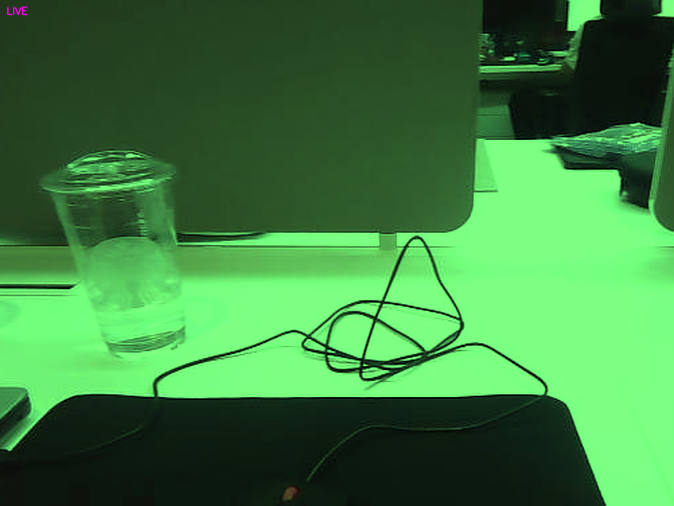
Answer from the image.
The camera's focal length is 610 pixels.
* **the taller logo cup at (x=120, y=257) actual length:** 0.165 metres
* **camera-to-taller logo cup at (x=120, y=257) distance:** 0.458 metres
